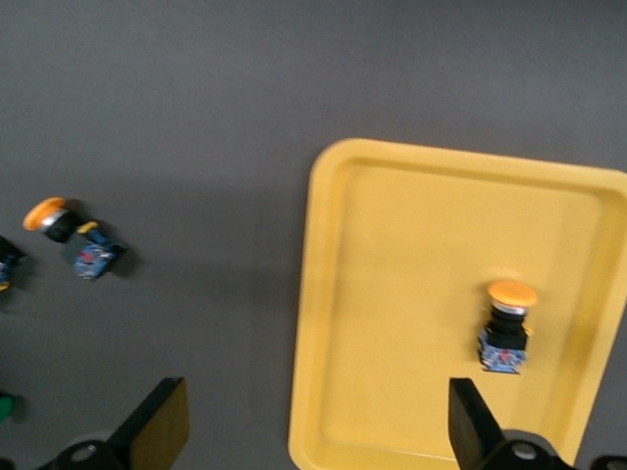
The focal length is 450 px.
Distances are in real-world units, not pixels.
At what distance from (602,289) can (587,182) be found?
0.094m

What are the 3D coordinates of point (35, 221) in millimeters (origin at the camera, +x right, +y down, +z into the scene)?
(-249, -12, 411)

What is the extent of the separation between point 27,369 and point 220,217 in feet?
0.956

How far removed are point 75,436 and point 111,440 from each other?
48.2cm

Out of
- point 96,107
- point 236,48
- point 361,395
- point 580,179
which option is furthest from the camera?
point 361,395

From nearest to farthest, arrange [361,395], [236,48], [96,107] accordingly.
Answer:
1. [236,48]
2. [96,107]
3. [361,395]

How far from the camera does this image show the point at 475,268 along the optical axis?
38.6cm

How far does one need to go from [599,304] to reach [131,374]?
17.97 inches

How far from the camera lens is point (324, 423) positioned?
0.453 metres

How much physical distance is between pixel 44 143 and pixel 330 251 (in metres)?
0.283

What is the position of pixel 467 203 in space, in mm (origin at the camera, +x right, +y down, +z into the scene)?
(131, -27, 371)

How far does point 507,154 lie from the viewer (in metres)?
0.358

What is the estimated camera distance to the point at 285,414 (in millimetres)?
462

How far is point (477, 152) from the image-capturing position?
0.361 metres

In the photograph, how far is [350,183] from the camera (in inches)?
14.93

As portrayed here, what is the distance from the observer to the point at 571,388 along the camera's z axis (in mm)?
386

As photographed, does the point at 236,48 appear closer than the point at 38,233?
Yes

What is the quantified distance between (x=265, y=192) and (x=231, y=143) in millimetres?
52

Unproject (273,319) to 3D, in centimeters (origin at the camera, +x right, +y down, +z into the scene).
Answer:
(-3.8, 8.2, 43.4)

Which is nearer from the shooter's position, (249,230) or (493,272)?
(493,272)

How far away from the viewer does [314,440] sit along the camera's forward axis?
0.448m

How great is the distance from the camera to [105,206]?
16.97 inches

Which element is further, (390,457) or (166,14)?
(390,457)
